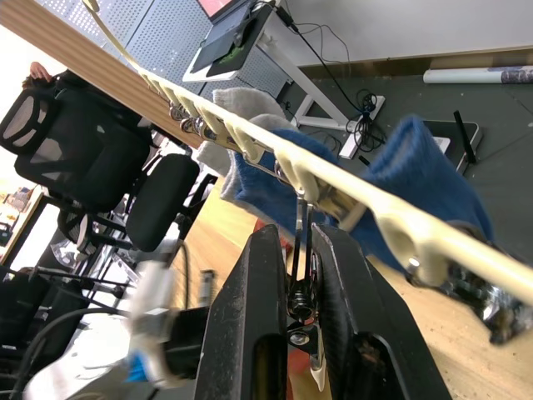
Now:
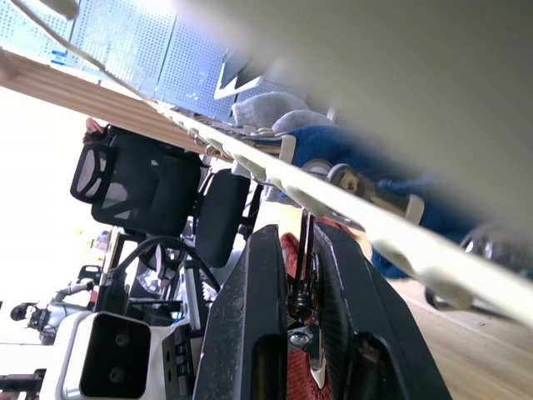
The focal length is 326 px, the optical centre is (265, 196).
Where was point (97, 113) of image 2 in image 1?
[56, 55]
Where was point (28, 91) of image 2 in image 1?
out of view
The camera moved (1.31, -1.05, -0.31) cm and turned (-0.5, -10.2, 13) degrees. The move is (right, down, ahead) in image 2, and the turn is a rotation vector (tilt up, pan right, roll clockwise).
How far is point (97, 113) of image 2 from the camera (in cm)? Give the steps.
Match in image 1: (56, 55)
Lens distortion: small
With the camera's turn undone = (56, 55) rotated by (0.5, 10.2, -13) degrees = (106, 105)
Shift in x = 106 − 97 = 9 px, too small to triangulate
Estimated depth ≈ 44.2 cm
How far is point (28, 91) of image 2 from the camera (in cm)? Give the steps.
Match in image 1: out of view, so can't triangulate
Estimated depth ≈ 40.2 cm
